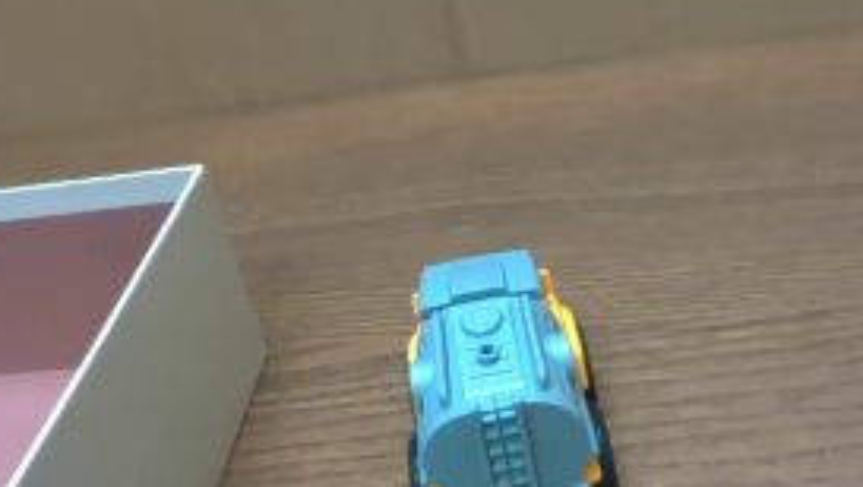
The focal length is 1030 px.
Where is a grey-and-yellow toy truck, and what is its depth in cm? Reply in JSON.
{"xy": [513, 456], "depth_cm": 28.8}
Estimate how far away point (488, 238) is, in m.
0.48
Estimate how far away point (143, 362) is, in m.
0.32
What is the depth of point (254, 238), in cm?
52.7
